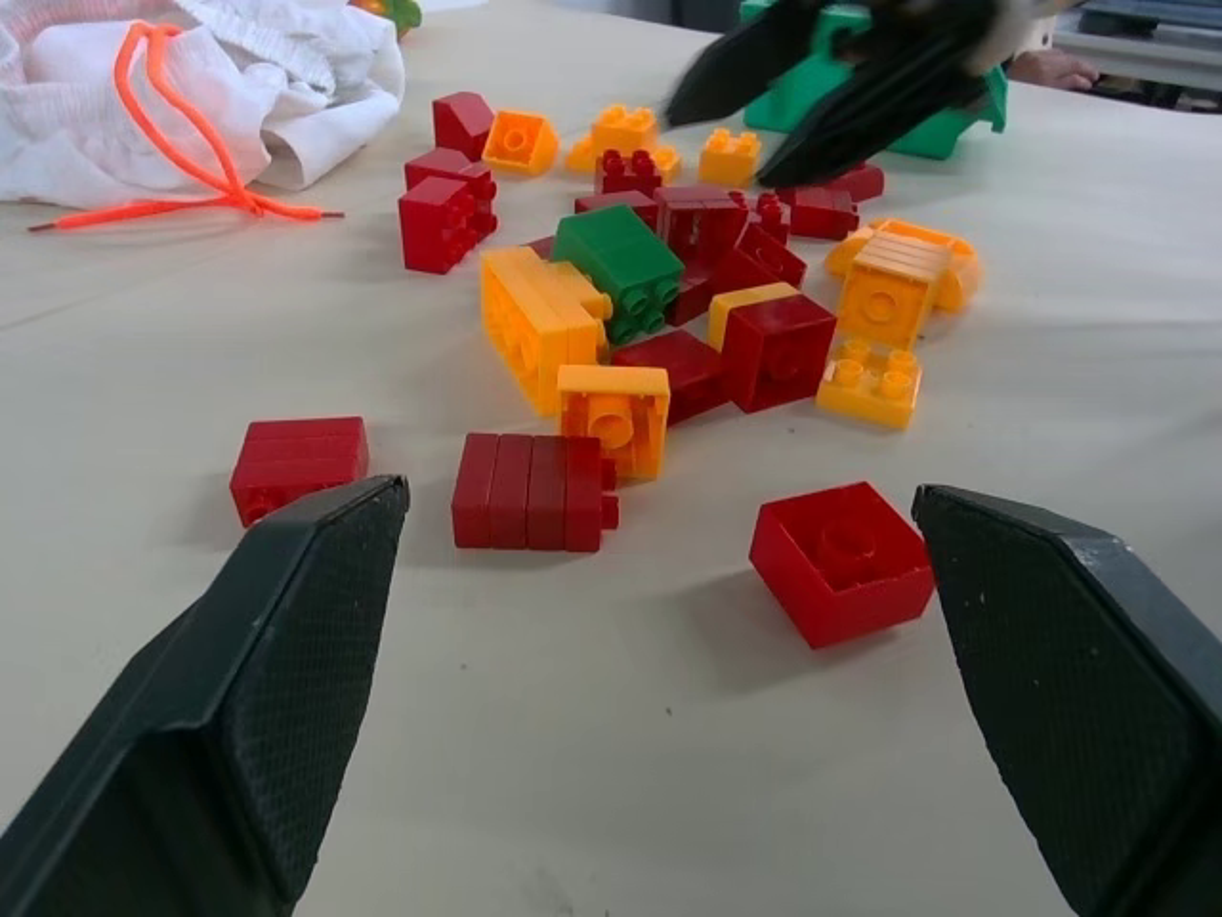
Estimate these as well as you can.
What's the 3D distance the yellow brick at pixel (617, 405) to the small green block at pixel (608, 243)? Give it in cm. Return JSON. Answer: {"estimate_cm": 9.1}
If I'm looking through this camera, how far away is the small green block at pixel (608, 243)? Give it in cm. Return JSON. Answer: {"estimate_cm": 27.4}
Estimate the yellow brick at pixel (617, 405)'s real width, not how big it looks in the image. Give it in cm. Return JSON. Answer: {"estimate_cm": 3.0}
